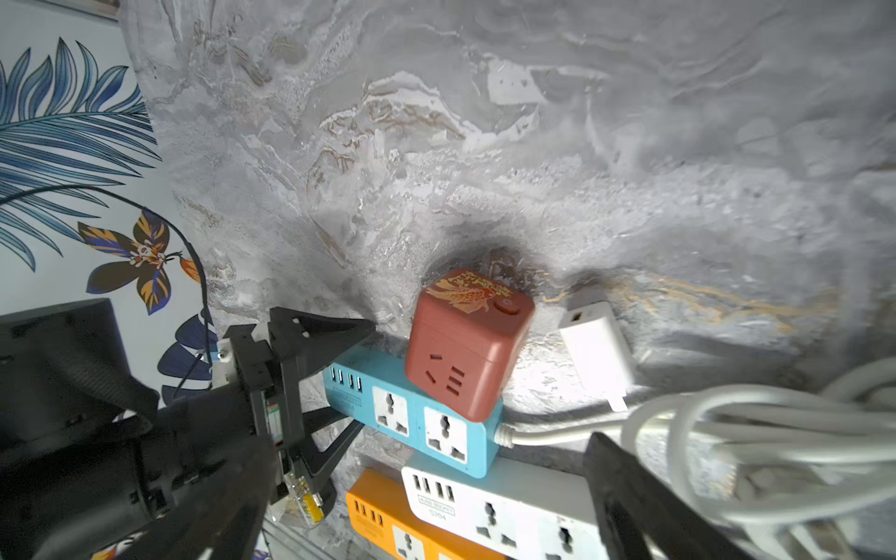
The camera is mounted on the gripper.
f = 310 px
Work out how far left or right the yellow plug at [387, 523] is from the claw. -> Left 46 mm.
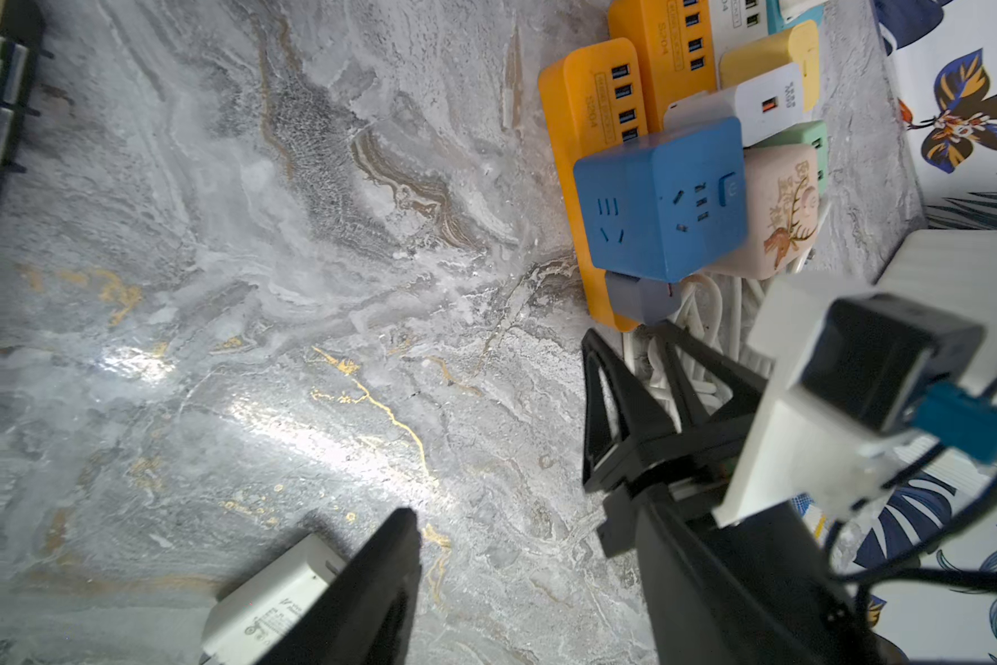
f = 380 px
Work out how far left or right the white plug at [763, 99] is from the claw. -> Right 117 mm.
